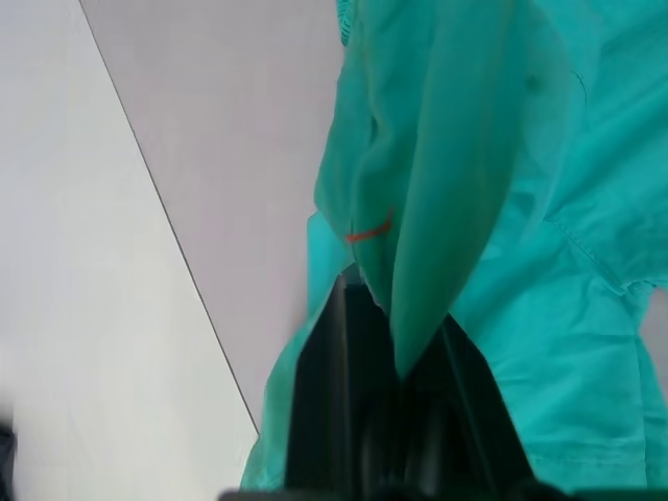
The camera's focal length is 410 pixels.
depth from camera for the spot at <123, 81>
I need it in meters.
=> Roughly 0.293 m
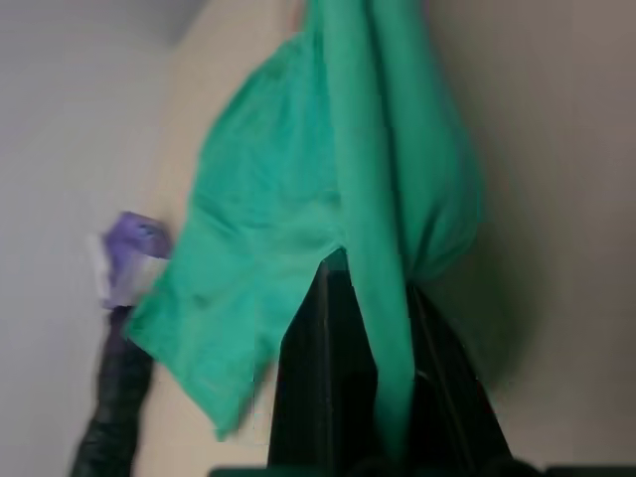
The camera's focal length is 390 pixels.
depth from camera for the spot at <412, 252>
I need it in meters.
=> Roughly 0.071 m
